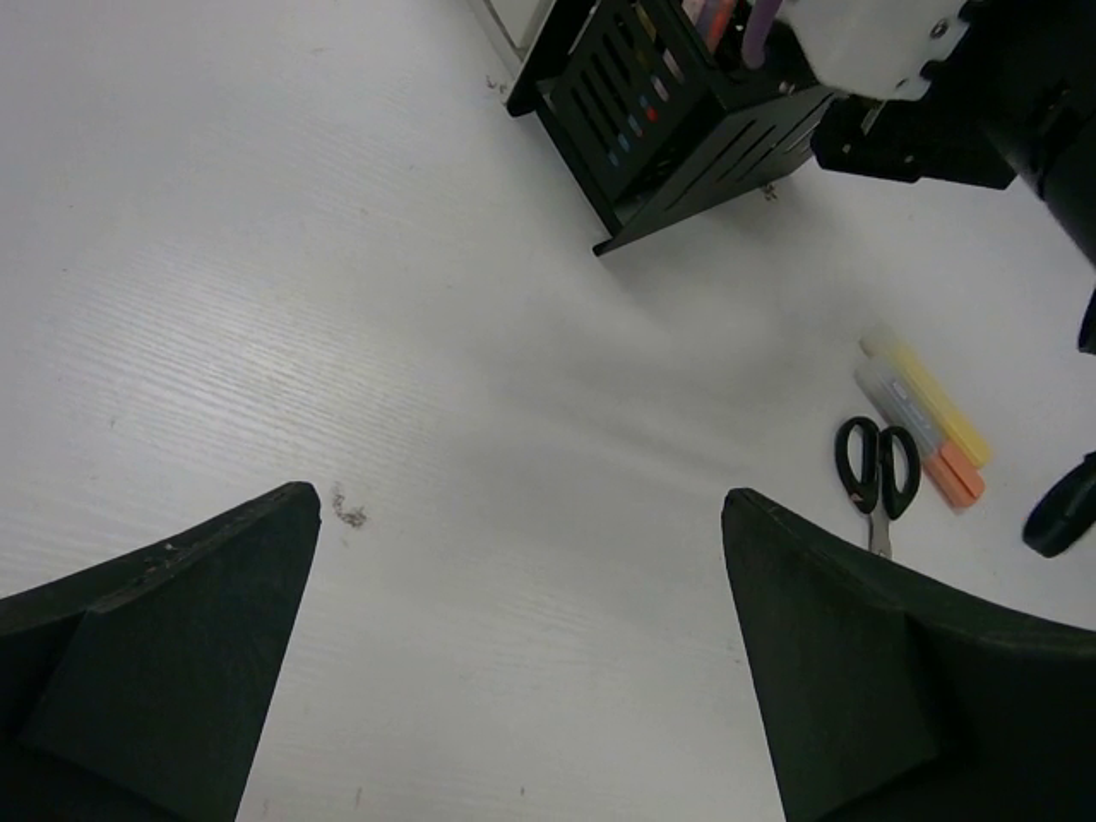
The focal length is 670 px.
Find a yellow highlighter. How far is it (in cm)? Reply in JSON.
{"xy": [937, 403], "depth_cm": 44.6}
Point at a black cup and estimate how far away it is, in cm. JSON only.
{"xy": [677, 107], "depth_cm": 30.7}
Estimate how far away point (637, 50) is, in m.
0.32
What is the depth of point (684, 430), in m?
0.38
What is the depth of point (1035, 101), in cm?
20.2
